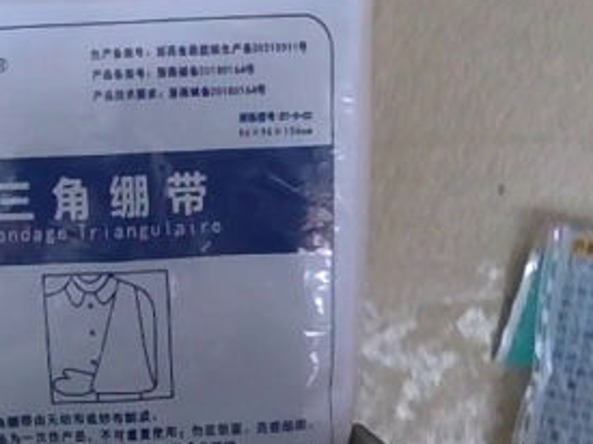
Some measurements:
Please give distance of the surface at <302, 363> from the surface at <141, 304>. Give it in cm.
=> 2.2 cm
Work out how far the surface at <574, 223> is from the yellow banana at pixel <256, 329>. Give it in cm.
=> This photo doesn't show any yellow banana.
